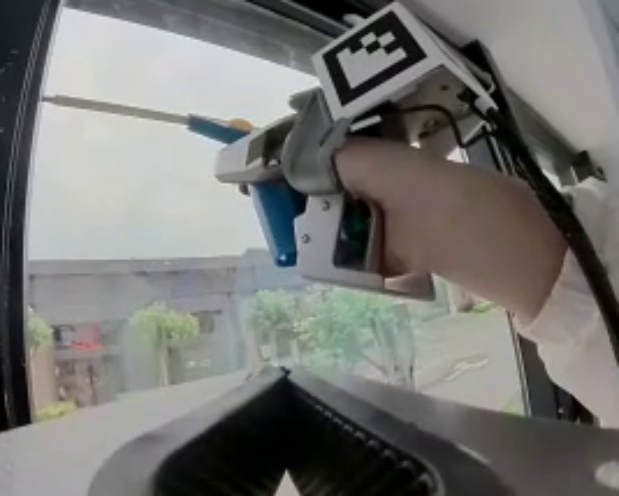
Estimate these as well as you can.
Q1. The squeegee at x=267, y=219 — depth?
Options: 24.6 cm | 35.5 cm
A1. 24.6 cm

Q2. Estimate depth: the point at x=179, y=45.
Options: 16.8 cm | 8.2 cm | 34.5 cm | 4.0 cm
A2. 34.5 cm

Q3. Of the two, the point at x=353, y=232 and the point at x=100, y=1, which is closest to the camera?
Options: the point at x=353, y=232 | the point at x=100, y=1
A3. the point at x=353, y=232

